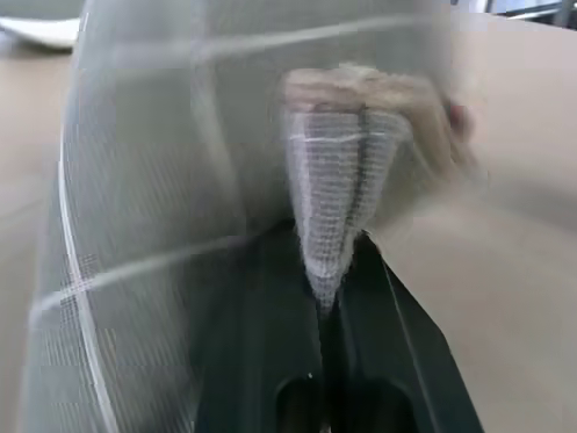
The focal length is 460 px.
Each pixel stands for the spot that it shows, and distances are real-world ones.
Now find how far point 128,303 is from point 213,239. About 2 cm, straight-line.
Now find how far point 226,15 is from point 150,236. About 5 cm, straight-line.
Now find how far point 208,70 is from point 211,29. About 1 cm, straight-line.
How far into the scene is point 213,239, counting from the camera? Its depth is about 8 cm.
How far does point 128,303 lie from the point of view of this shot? 8 cm from the camera.
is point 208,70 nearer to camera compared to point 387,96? No.
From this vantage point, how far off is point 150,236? Estimated at 9 cm.
